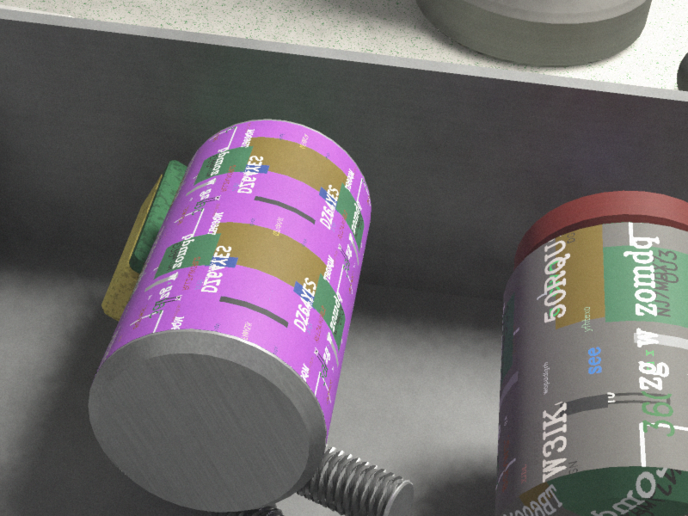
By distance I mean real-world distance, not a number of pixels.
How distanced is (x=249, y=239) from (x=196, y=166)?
0.059 meters

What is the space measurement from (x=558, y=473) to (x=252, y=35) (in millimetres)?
416

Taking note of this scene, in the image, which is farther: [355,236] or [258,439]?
[355,236]

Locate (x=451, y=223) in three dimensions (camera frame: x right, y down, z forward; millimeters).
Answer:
(46, -15, 525)

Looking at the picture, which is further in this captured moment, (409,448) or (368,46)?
(368,46)

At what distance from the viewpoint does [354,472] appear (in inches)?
16.02

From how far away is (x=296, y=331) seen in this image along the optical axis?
1.098 feet

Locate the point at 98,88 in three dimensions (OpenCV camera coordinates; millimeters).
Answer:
(-99, -68, 498)

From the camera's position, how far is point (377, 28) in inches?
28.06

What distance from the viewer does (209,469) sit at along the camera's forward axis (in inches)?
13.48

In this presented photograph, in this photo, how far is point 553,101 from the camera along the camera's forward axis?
47.7 cm

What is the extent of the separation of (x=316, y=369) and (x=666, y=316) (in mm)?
110

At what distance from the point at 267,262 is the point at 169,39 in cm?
16.2

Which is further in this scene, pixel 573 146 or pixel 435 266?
pixel 435 266

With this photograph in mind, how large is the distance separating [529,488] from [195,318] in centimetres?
10.7

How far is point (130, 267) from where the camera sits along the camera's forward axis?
418 mm

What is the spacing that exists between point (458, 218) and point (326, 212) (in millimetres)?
150

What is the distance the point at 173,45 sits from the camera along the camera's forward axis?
0.479 metres

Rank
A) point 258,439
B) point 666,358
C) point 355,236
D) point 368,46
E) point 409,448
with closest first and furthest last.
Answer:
1. point 258,439
2. point 666,358
3. point 355,236
4. point 409,448
5. point 368,46

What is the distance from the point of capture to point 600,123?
48.1 cm

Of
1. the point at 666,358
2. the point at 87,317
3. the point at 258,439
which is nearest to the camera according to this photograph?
the point at 258,439

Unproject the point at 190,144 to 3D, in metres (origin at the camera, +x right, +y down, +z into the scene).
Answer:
(-0.063, -0.047, 0.512)

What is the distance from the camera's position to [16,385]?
49.8cm
